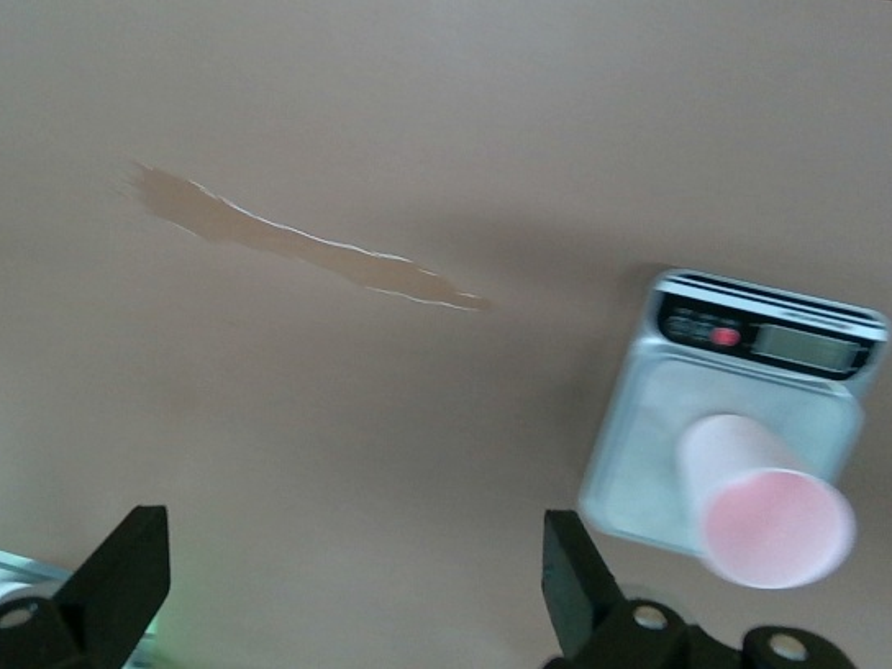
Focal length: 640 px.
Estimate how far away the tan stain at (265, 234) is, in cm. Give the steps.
Actual size ≈ 27.3 cm
Endpoints: (132, 186), (476, 311)
Apparent size = sqrt((476 - 132)^2 + (311 - 186)^2) = 366 px
Depth = focal length * actual size / apparent size = 640 * 27.3 / 366 = 47.7 cm
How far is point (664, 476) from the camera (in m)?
0.43
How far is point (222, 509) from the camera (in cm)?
55.4
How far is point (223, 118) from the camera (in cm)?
44.8
